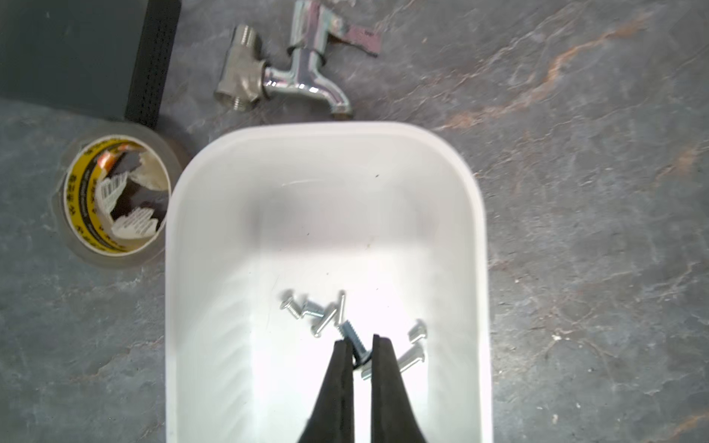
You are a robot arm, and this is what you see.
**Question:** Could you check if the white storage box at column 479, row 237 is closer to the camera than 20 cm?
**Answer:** yes

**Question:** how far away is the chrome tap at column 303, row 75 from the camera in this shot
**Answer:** 17.3 cm

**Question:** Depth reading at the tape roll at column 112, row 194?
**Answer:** 19.0 cm

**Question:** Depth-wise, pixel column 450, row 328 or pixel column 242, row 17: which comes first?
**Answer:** pixel column 450, row 328

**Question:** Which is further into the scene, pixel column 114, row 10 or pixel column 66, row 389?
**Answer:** pixel column 66, row 389

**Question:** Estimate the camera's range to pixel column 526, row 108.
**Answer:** 18.4 cm

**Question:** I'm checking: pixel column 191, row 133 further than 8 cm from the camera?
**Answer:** yes

